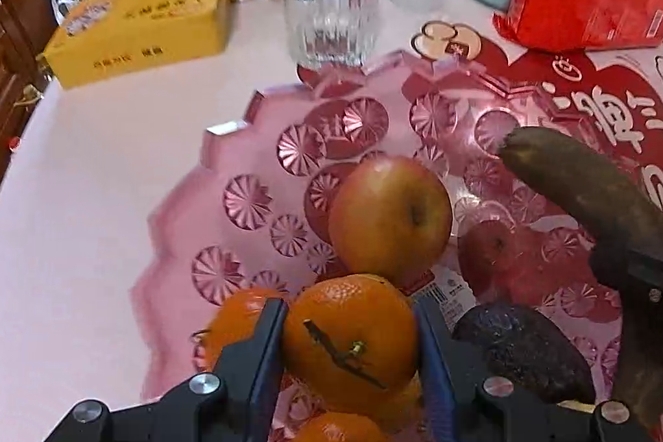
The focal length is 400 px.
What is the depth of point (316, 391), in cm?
9.8
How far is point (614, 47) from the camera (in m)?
0.355
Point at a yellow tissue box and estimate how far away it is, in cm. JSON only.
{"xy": [176, 17], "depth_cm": 29.3}
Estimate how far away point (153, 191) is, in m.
0.258
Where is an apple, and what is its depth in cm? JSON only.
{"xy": [392, 210], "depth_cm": 18.0}
